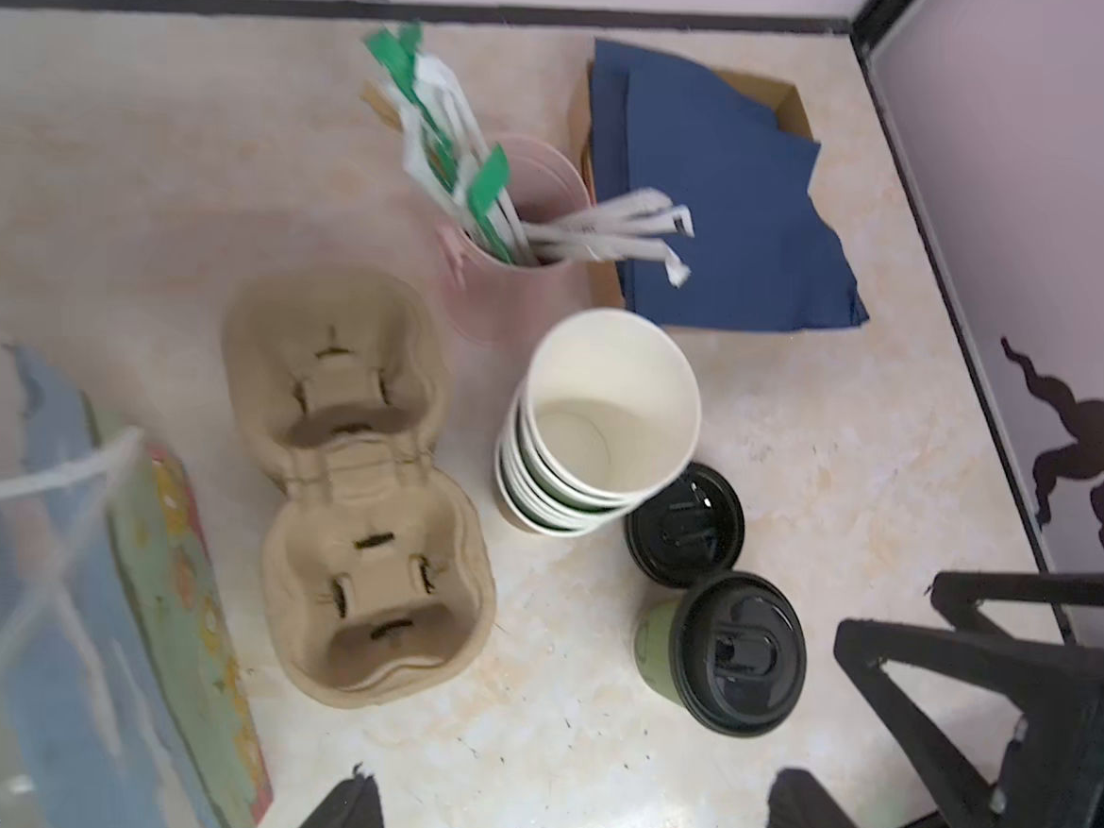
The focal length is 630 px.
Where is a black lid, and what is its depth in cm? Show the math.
Pixel: (682, 532)
Endpoints: (643, 571), (735, 494)
Size in pixels = √((735 - 643)² + (571 - 494)²) = 120 px
Physical size ≈ 9.3 cm
Distance = focal length × physical size / size in pixels = 630 × 9.3 / 120 = 48.8 cm
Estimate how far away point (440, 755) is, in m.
0.427
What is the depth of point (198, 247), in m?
0.462
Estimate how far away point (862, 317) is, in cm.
51.6
